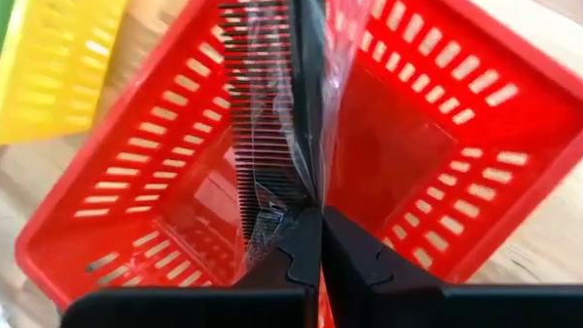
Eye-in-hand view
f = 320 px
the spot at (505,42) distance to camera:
0.087 m
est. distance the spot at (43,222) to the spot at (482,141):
0.167 m
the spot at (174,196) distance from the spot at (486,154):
0.141 m
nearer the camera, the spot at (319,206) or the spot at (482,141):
the spot at (319,206)
